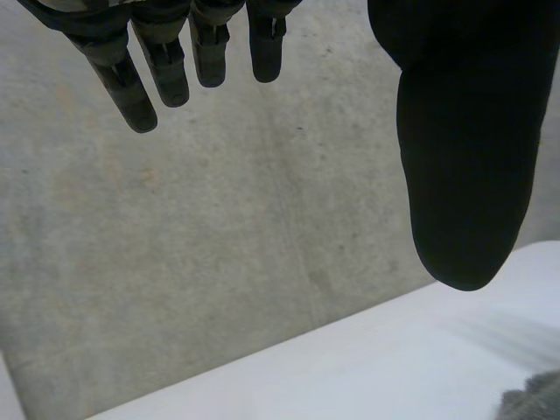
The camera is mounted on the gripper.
From this vantage point, how far off is the spot at column 381, row 131?
a: 31 in
b: 16 in

a

Between the spot at column 353, row 63 and the spot at column 93, row 251, what's closest to the camera?
a: the spot at column 93, row 251
b: the spot at column 353, row 63

a

Which is the closer of the two, the spot at column 3, row 296 or the spot at column 544, row 366?
a: the spot at column 3, row 296
b: the spot at column 544, row 366

b

Any idea how far the spot at column 544, row 366 is from the spot at column 93, row 251?
a: 30 in
b: 7 in
c: 19 in
d: 12 in

a

